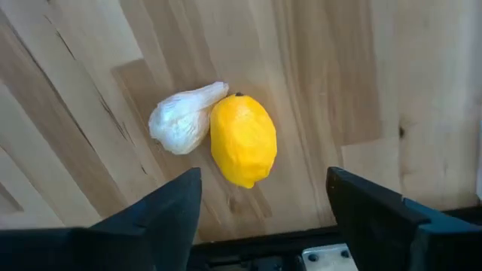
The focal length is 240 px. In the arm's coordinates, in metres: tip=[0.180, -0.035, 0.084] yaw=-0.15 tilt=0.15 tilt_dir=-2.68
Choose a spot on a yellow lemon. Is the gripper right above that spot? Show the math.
Yellow lemon: at (242, 139)
Spot straight below the gripper: (273, 118)
Gap right in the image ≈ -0.019 m
Gap up in the image ≈ -0.007 m
Image right, in the arm's axes = (cos(yaw), sin(yaw)) = (cos(-0.15), sin(-0.15)) = (0.989, -0.149)
Image up, in the arm's axes = (-sin(yaw), cos(yaw)) = (0.149, 0.989)
Move = gap right · image right + gap up · image up = -0.019 · (0.989, -0.149) + (-0.007) · (0.149, 0.989) = (-0.020, -0.004) m
Target = tip + move = (0.180, -0.035) + (-0.020, -0.004) = (0.160, -0.039) m
Length of the move = √((-0.020)² + (-0.004)²) = 0.02040 m
Lined up (within 0.02 m)? 0.02040 ≥ 0.02, so no
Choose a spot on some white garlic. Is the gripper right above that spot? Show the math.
White garlic: at (181, 123)
Spot straight below the gripper: (273, 118)
Gap right in the image ≈ -0.061 m
Gap up in the image ≈ 0.001 m
Image right, in the arm's axes = (cos(yaw), sin(yaw)) = (cos(-0.15), sin(-0.15)) = (0.989, -0.149)
Image up, in the arm's axes = (-sin(yaw), cos(yaw)) = (0.149, 0.989)
Move = gap right · image right + gap up · image up = -0.061 · (0.989, -0.149) + 0.001 · (0.149, 0.989) = (-0.060, 0.010) m
Target = tip + move = (0.180, -0.035) + (-0.060, 0.010) = (0.120, -0.025) m
Length of the move = √((-0.060)² + 0.010²) = 0.061 m
Lined up (within 0.02 m)? 0.061 ≥ 0.02, so no
